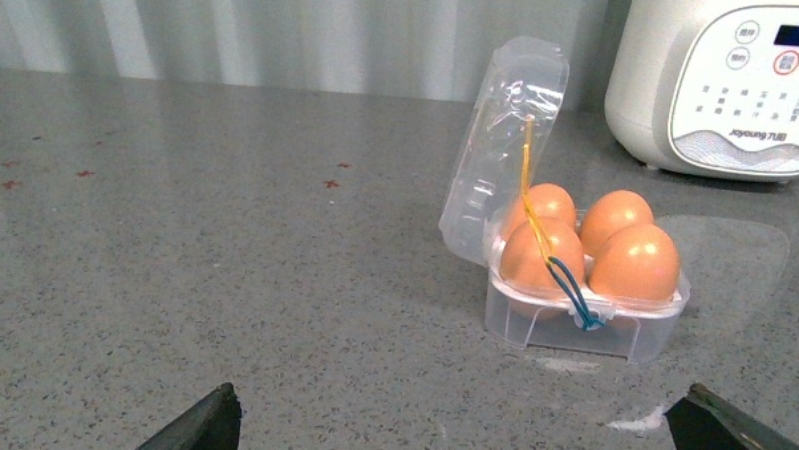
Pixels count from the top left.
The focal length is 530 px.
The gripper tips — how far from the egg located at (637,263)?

184mm

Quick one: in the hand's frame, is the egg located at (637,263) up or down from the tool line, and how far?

down 45mm

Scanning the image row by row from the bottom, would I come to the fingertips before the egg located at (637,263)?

yes

